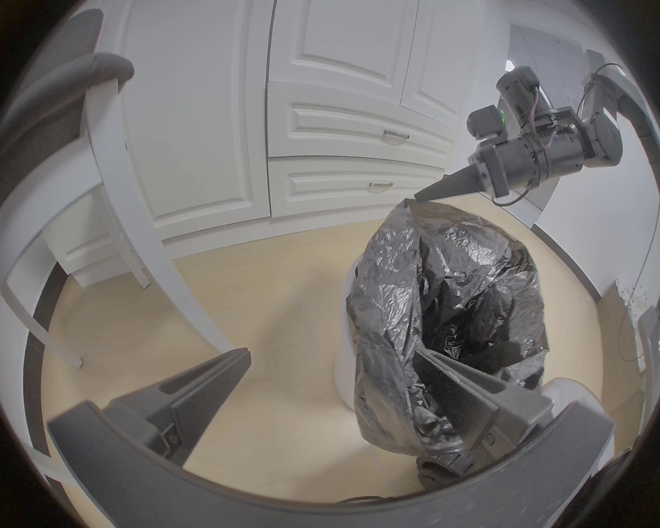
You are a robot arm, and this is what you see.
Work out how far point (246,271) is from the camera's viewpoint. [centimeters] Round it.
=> roughly 47 cm
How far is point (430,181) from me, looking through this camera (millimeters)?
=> roughly 711 mm
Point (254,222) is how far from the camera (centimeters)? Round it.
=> roughly 51 cm
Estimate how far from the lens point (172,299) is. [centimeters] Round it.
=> roughly 15 cm
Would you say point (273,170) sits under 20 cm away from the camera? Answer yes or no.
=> no
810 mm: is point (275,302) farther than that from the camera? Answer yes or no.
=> no
